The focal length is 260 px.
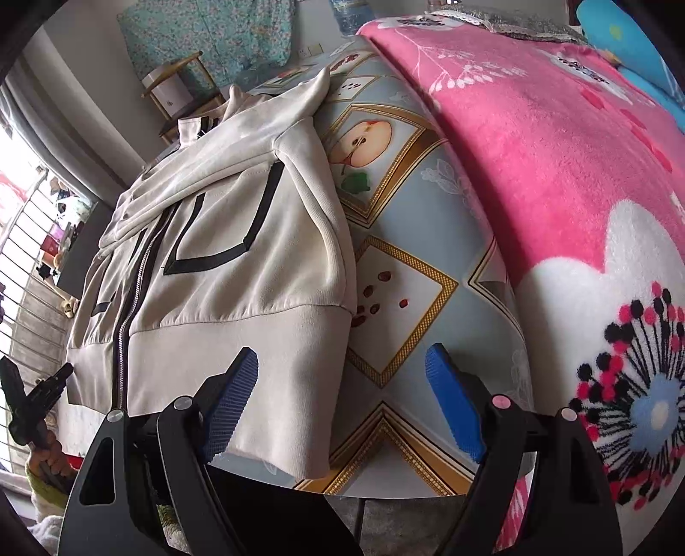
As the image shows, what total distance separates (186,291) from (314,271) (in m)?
0.125

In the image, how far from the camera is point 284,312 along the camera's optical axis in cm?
14.9

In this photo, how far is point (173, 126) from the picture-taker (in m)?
1.025

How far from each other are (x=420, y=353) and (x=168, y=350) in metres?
0.185

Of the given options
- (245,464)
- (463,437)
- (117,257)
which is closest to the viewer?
(463,437)

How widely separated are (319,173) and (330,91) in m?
0.219

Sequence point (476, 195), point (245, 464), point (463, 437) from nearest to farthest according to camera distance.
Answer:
point (463, 437) < point (245, 464) < point (476, 195)

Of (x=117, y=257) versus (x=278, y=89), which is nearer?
(x=117, y=257)

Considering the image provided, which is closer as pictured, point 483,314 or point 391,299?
point 483,314

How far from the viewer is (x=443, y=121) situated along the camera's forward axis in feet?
0.726

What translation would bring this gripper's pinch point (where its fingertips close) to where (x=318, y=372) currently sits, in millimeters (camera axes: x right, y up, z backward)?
(-11, -7, 5)

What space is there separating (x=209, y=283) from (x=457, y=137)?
0.839 ft

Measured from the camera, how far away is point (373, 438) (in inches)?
4.62

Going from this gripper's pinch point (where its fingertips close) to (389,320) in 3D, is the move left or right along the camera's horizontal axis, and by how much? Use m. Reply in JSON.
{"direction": "right", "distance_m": 0.026}

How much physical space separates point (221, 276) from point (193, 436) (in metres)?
0.142

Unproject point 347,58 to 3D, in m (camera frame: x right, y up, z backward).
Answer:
(0.016, 0.406, -0.350)

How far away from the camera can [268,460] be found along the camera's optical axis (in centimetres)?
11.0

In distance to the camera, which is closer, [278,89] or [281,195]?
[281,195]

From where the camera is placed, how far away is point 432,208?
15.6 cm

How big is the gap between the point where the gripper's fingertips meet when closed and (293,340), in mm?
27

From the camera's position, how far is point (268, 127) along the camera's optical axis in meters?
0.273

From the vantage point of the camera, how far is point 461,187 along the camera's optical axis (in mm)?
160

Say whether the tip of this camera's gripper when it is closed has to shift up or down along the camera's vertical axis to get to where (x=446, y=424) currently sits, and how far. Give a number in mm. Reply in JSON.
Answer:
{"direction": "down", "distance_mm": 32}

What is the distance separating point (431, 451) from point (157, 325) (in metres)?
0.230

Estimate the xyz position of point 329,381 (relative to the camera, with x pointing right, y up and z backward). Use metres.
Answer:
(-0.004, -0.049, -0.124)

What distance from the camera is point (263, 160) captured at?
0.242m

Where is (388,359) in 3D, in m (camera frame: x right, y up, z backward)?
(0.026, -0.040, -0.132)
